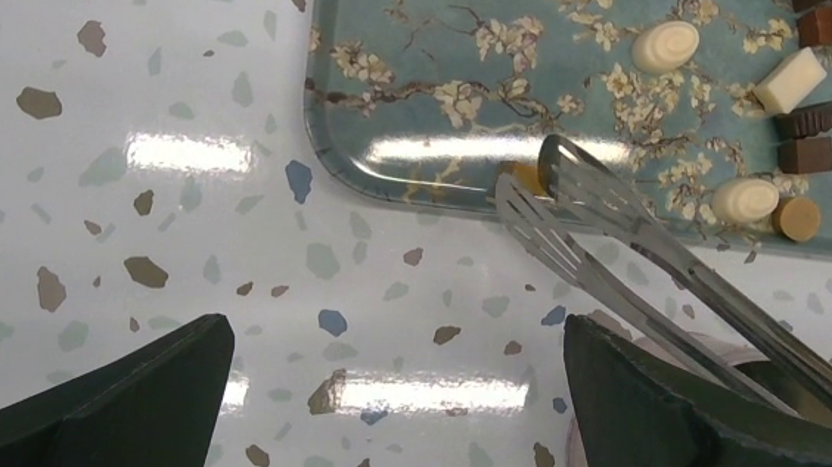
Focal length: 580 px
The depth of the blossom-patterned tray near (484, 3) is 30.3 centimetres.
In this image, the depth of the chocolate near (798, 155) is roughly 32.2 centimetres.
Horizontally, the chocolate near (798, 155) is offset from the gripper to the right.
